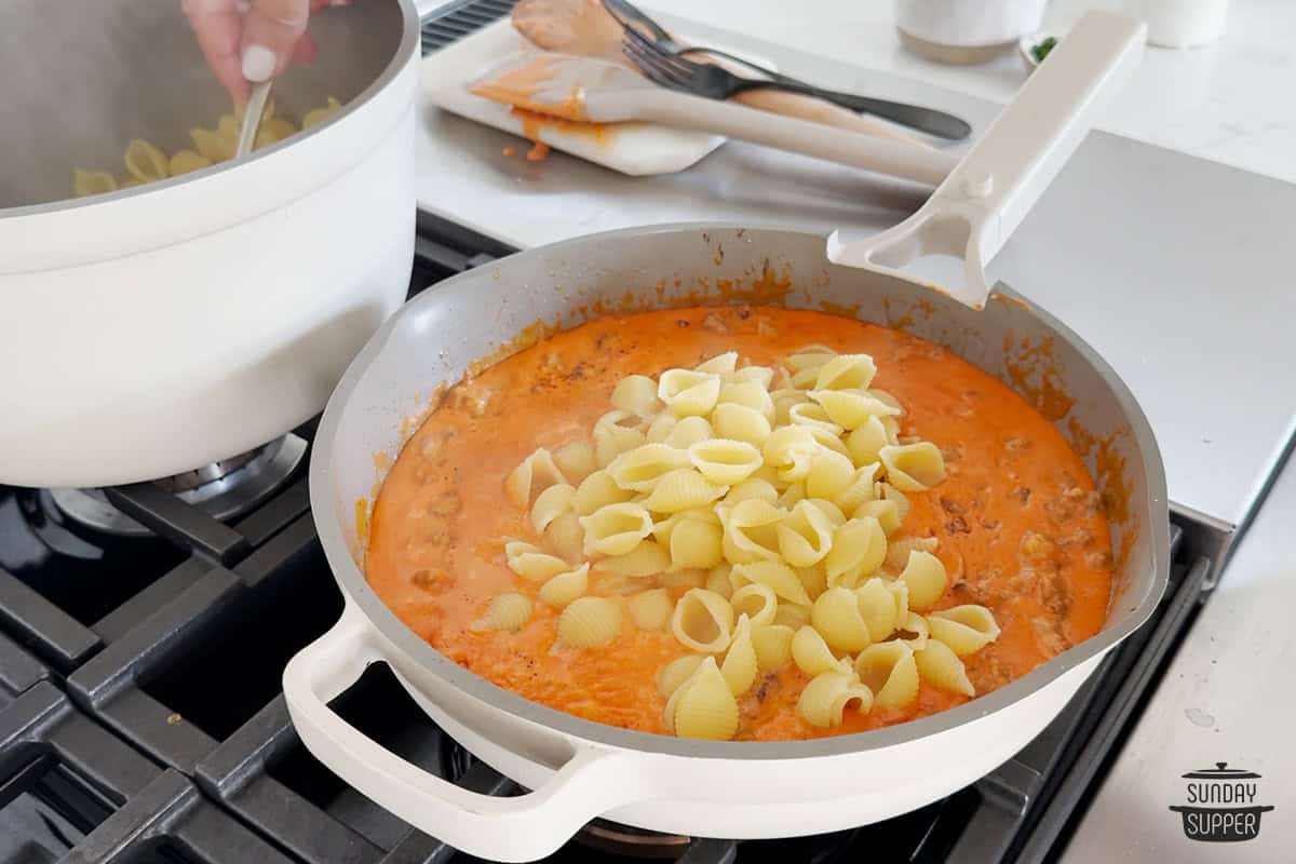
Tell me how far into the scene the pot rim near x=692, y=746 sits, measured from the camera. [millimetres]
=> roughly 519 millimeters
What's the extra depth of the gray pan interior near x=706, y=278 beyond the spot at pixel x=99, y=679 in millimetres?
=> roughly 113 millimeters
Work out how far the pasta shell near x=682, y=491 is from the camera's viewpoint. [millimetres]
=> roughly 631 millimeters
